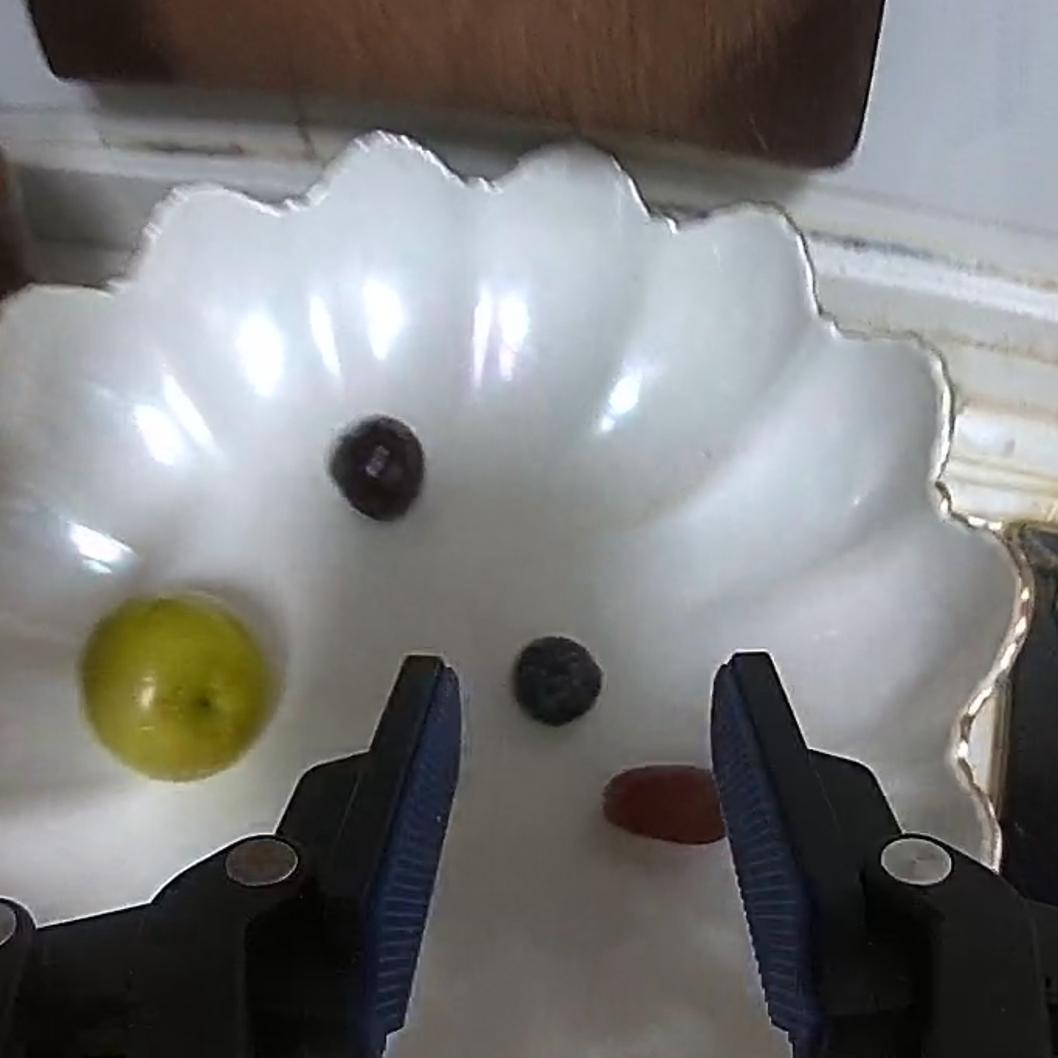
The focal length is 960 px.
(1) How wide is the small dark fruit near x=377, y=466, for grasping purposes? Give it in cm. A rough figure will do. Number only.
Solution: 3
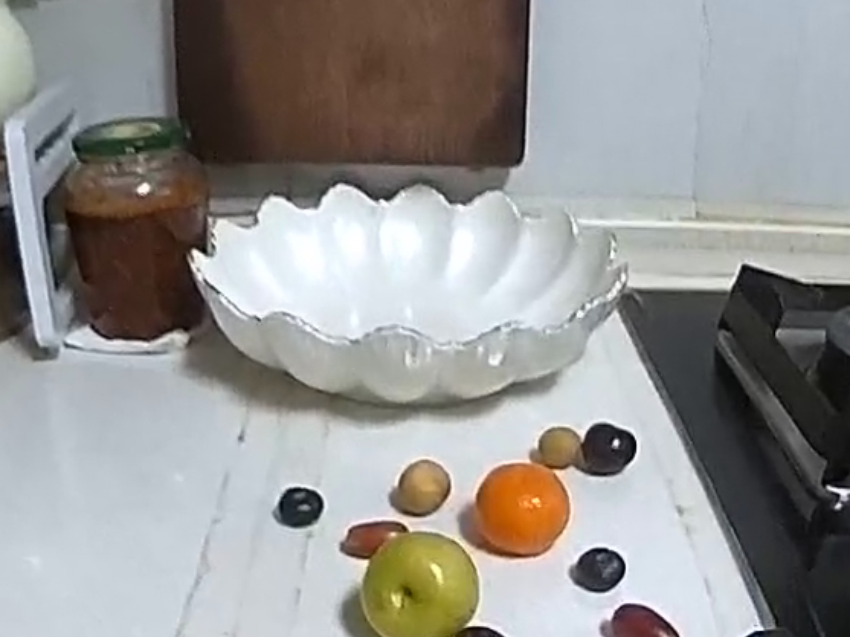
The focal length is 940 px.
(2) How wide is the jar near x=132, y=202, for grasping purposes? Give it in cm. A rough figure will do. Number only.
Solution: 9
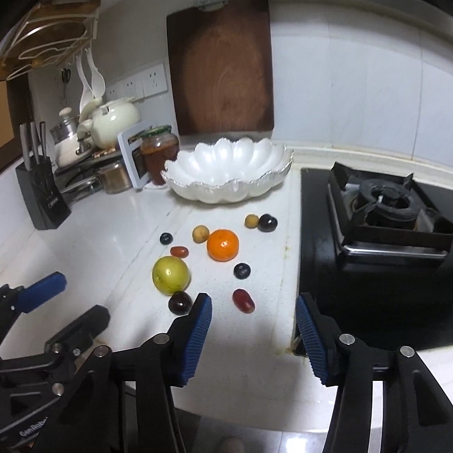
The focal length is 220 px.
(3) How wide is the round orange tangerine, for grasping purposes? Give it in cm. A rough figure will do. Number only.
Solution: 4
